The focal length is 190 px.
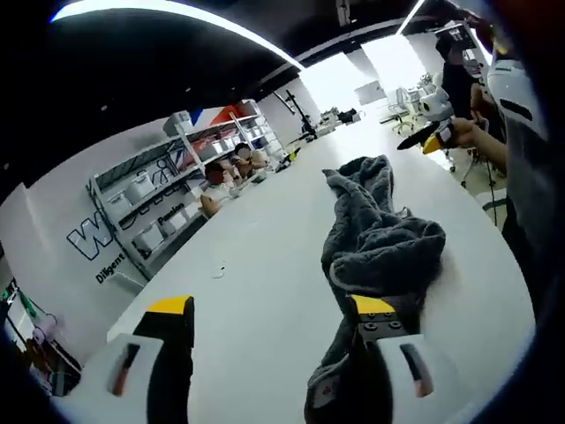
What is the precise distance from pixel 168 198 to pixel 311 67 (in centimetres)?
569.7

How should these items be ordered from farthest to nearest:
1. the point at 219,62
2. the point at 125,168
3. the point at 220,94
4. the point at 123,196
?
the point at 220,94
the point at 219,62
the point at 125,168
the point at 123,196

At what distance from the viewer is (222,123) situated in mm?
3239

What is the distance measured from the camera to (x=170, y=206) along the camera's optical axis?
257.7 centimetres

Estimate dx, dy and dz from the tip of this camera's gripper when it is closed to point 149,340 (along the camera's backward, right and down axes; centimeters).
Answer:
(7.4, -5.1, 0.3)

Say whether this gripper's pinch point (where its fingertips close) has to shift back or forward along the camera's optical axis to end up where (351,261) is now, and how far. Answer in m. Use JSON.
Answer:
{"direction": "forward", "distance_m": 0.057}

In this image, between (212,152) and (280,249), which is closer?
(280,249)

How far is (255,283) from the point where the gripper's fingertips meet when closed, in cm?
24.2

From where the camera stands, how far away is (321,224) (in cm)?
40.7

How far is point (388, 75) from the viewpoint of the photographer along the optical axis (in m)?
3.705

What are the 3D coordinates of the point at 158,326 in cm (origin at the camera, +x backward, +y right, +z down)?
(-6.4, -5.7, 5.5)

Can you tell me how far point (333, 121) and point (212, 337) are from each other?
395.1cm

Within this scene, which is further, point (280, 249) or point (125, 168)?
point (125, 168)

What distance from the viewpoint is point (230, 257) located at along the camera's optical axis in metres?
0.509

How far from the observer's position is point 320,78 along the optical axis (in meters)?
4.741

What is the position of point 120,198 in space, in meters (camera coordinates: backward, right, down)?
(-1.500, -1.716, -0.165)

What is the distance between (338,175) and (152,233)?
2162 millimetres

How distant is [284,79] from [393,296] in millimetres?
6448

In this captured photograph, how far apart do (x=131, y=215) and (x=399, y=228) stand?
279.6cm

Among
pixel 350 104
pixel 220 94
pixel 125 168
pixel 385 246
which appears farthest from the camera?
pixel 350 104

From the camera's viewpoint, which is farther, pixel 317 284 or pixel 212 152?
pixel 212 152

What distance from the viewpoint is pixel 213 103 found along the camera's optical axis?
149.95 inches

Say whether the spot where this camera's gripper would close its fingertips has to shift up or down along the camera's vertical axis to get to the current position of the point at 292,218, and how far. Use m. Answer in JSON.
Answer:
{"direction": "up", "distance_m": 0.036}

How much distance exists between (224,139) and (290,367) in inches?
138.43

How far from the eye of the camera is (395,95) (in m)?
3.893

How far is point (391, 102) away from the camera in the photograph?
13.332 feet

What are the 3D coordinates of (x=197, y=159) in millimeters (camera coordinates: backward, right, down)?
(-2452, -1158, -781)
